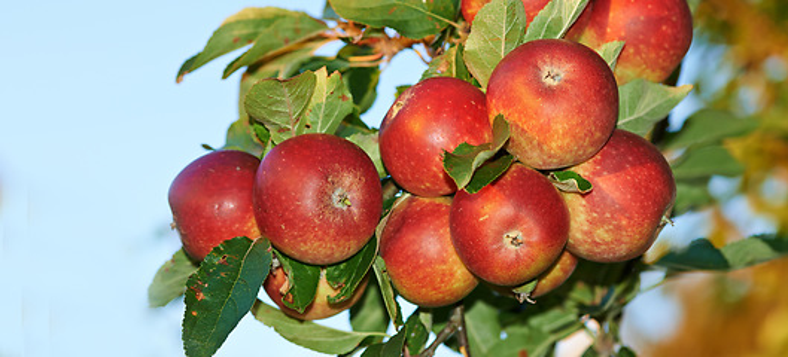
Q1. Could you estimate how far the ripe apple at (554,101) is from the camera? Roughly is fine.
A1. around 21 in

Q2. Could you estimate how far the spot at pixel (268,37) is from the camera? Roughly is fine.
A2. around 26 in

Q3. Could you estimate how far the sunlit leaf at (236,34) is from the camera? Roughly is fine.
A3. around 27 in

Q4. Could you estimate how far the spot at pixel (519,174) is from the camera? Roughly is fine.
A4. around 22 in

Q5. Could you estimate how far the spot at pixel (668,262) is from the camera? Roughly is fine.
A5. around 29 in

